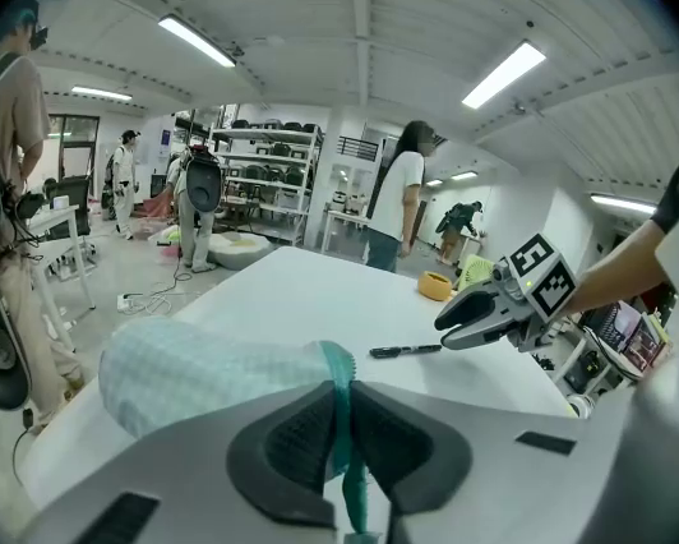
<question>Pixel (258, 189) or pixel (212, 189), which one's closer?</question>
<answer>pixel (212, 189)</answer>
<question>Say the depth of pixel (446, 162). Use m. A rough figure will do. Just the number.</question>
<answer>4.7</answer>
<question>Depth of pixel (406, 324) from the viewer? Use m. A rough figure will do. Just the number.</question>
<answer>0.3</answer>
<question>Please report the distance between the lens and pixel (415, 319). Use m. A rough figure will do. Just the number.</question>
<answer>0.4</answer>
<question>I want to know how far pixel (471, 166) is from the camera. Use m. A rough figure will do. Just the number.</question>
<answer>4.2</answer>
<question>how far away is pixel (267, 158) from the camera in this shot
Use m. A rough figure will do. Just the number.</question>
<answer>2.9</answer>
